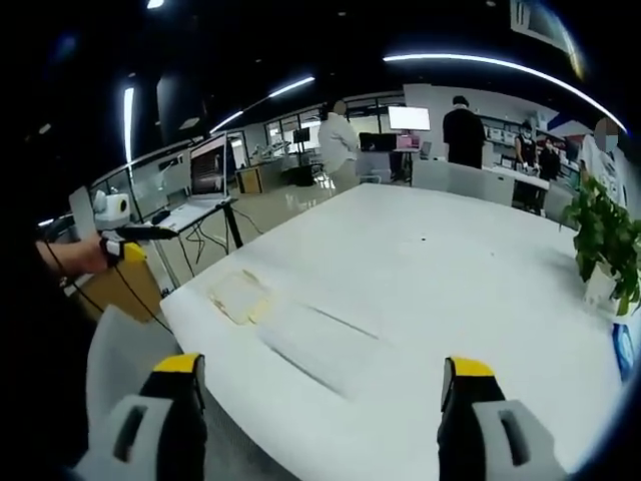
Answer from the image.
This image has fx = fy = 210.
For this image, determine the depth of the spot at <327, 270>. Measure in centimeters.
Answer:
~49.2cm
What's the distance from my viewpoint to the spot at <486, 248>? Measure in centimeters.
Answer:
~46.7cm
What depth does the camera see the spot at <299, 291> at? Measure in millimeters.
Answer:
~438mm
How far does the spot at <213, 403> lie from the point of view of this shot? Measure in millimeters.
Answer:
~235mm
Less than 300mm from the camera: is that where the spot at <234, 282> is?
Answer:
no
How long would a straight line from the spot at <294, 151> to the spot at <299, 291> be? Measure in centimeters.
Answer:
~538.2cm
